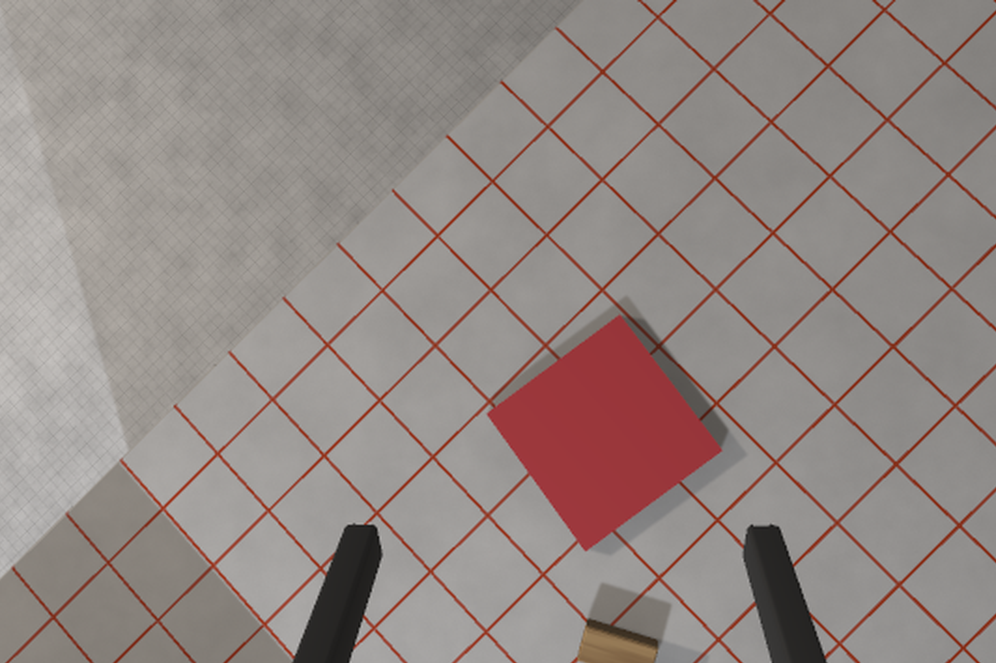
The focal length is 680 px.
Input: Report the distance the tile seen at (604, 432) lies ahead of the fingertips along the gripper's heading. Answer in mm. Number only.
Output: 246
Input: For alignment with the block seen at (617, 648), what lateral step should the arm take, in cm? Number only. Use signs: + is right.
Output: 3.1
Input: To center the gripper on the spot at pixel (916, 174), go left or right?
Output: right
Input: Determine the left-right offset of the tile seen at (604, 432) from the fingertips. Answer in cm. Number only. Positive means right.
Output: 2.3
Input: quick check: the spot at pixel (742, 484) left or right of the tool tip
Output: right
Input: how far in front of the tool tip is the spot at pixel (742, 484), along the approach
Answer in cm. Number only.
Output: 22.9
